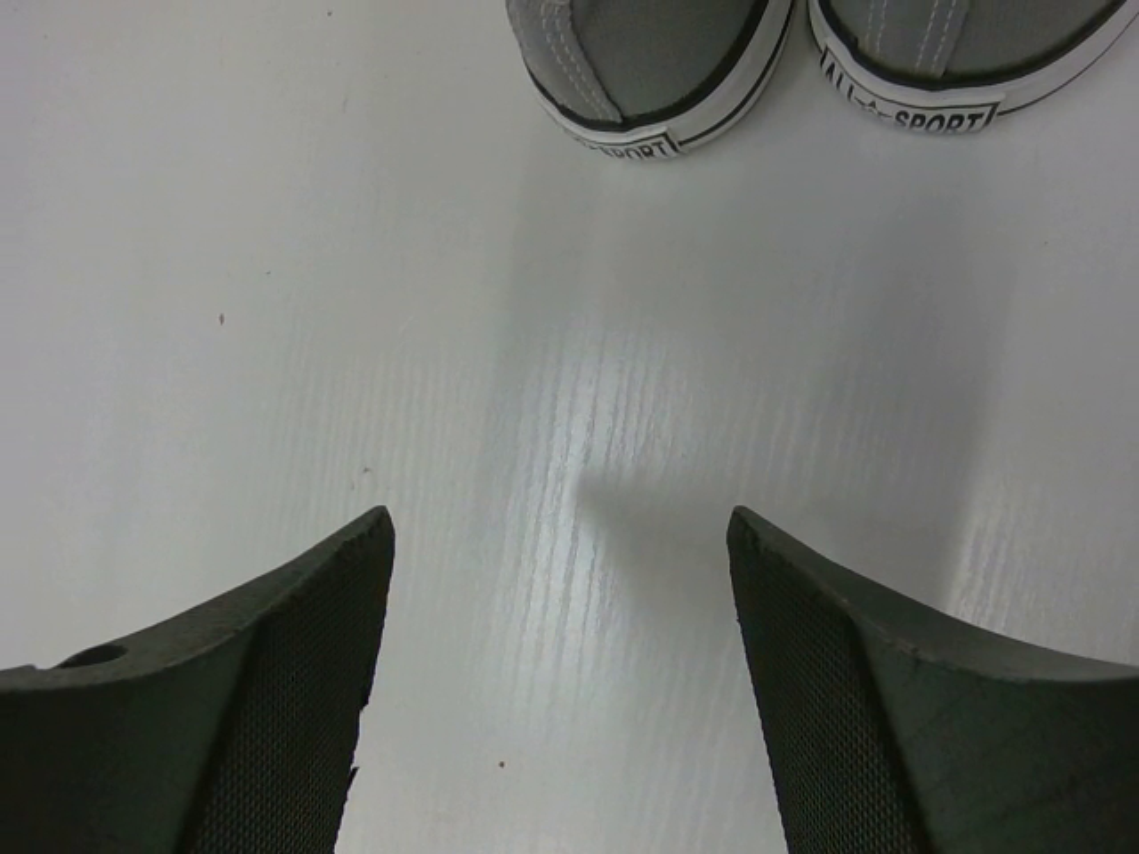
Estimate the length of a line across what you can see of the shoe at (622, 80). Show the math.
True size ≈ 5.6 cm
Edges: (533, 80), (767, 80)
Size in pixels = 767 - 533 = 234 px
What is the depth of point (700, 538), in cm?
18.0
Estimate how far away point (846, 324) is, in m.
0.166
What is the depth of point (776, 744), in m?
0.116
